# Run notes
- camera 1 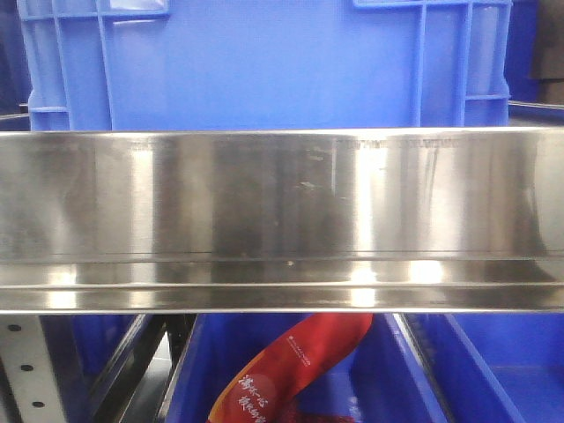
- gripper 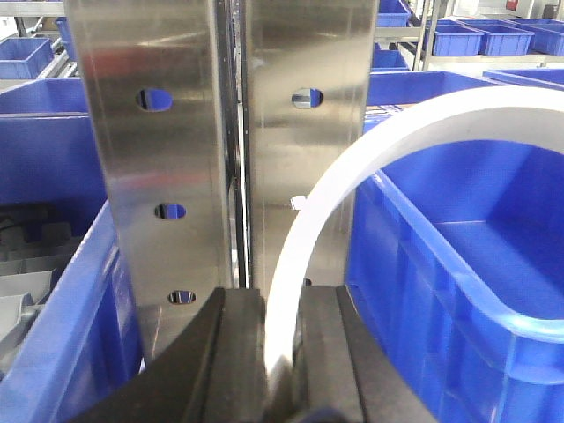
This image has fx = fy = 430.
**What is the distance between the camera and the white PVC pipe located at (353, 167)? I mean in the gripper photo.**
4.6 inches.

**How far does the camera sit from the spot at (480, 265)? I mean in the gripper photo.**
21.4 inches.

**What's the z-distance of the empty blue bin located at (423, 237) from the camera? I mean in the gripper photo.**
11.1 inches.

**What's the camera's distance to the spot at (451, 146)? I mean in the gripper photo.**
23.6 inches.

